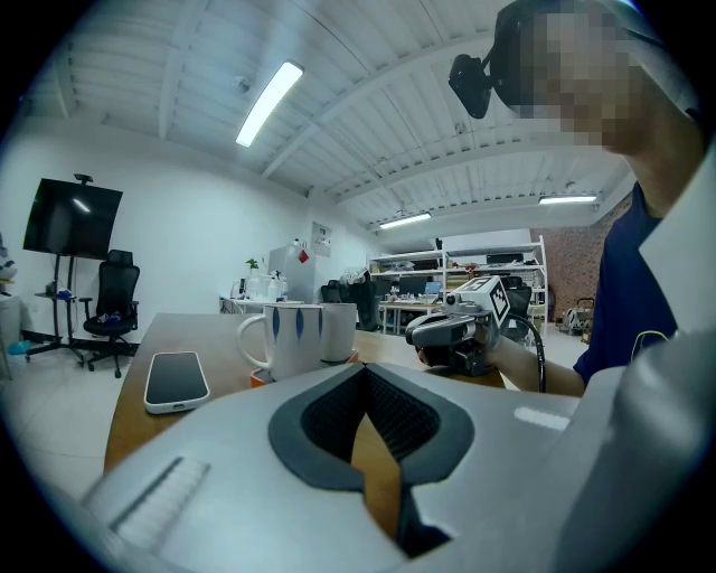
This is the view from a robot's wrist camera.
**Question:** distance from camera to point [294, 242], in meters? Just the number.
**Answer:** 2.381

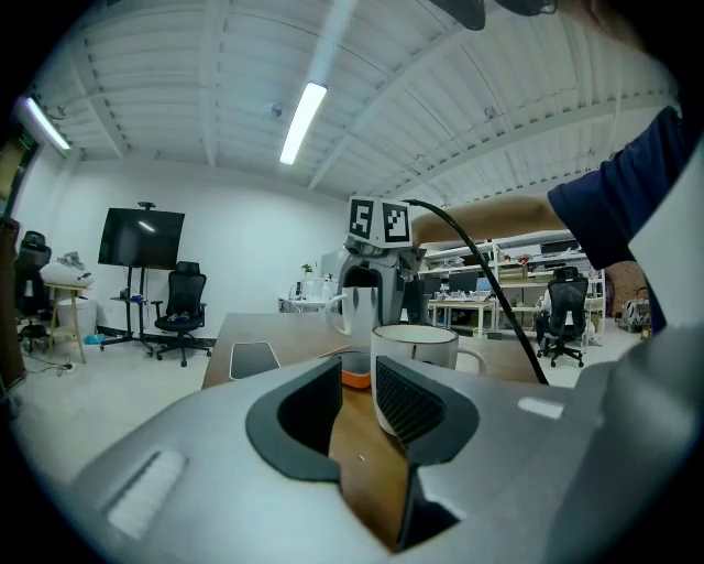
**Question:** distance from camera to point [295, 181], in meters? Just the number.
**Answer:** 2.788

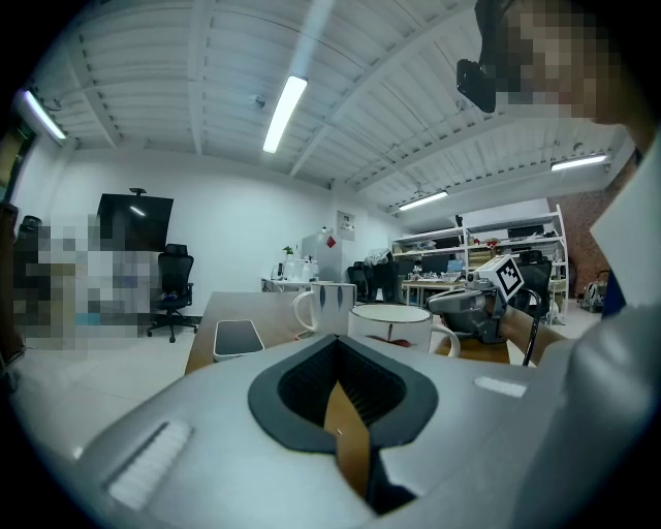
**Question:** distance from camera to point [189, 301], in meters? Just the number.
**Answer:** 1.571

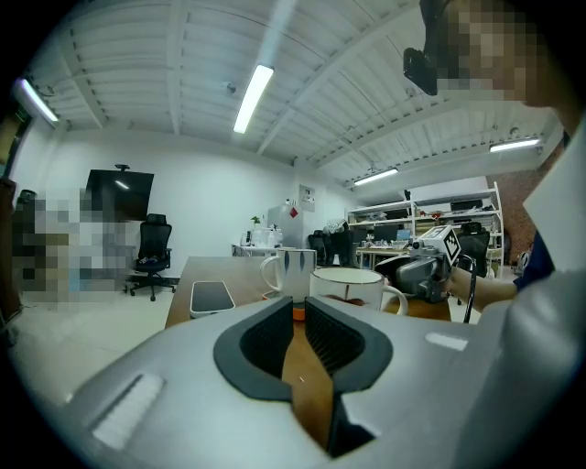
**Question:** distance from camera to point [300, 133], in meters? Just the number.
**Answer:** 2.466

